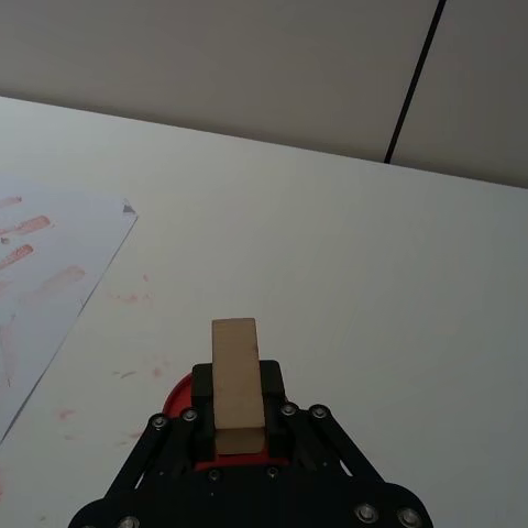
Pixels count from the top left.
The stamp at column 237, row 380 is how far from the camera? 15.5 cm.
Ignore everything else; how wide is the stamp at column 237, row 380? 1.7 cm.
